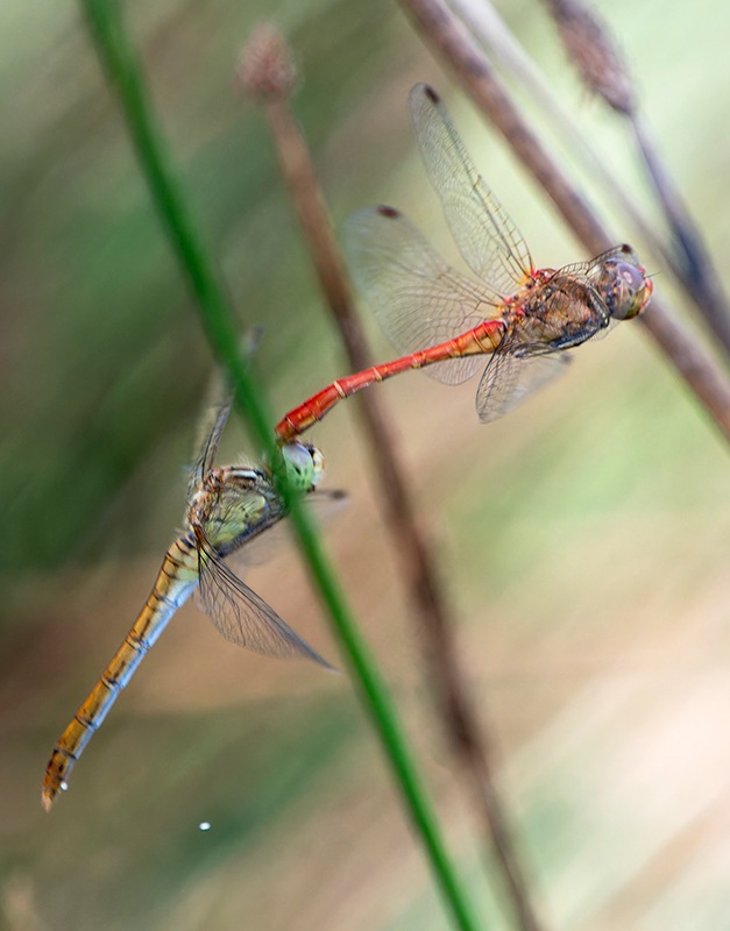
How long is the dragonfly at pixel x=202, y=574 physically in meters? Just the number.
0.040
